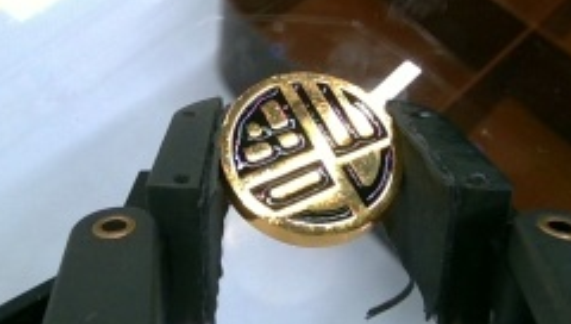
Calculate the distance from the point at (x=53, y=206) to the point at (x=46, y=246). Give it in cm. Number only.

1.9

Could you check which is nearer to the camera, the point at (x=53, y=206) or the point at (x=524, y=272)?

point at (x=524, y=272)

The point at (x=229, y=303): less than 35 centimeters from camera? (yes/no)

yes

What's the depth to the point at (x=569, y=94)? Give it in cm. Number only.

28.7

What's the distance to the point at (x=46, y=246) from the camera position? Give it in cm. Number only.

22.9

